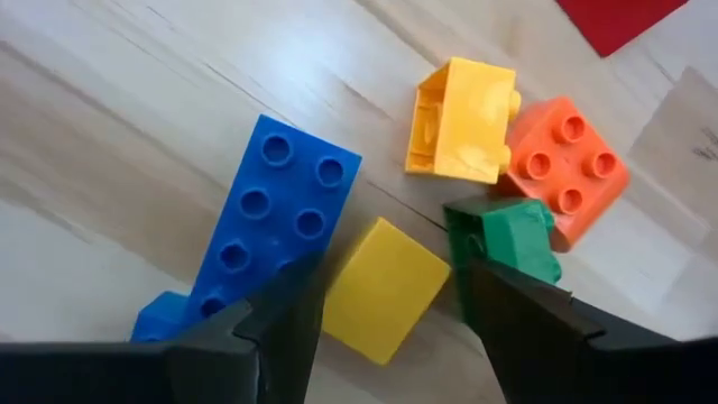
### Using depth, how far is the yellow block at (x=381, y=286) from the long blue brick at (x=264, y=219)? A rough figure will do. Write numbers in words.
Four centimetres.

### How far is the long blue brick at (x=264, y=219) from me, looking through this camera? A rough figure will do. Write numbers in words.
Ten centimetres.

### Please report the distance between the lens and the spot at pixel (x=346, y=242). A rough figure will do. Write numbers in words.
Thirteen centimetres.

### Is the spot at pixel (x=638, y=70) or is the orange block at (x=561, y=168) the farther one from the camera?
The spot at pixel (x=638, y=70).

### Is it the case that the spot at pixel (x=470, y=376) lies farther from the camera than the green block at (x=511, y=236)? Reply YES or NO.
YES.

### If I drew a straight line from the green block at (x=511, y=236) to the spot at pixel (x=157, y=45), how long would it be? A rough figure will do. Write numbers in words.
Thirteen centimetres.

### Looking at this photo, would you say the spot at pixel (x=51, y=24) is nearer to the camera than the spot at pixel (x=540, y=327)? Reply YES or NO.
NO.

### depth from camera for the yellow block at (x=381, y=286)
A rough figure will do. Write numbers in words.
Eleven centimetres.

